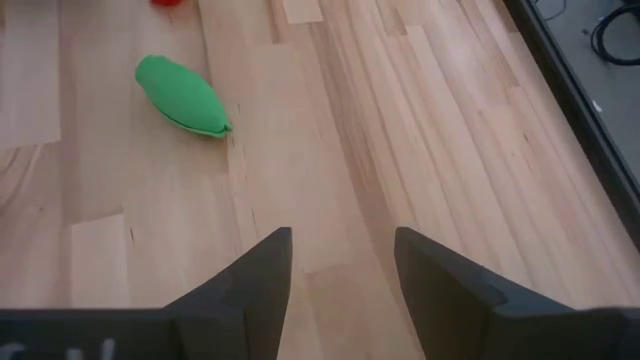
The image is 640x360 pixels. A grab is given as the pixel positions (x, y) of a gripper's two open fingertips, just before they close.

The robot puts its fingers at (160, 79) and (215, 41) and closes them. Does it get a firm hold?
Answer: No

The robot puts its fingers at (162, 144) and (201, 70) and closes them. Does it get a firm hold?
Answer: Yes

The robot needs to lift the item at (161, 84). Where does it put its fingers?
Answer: [[159, 131], [215, 86]]

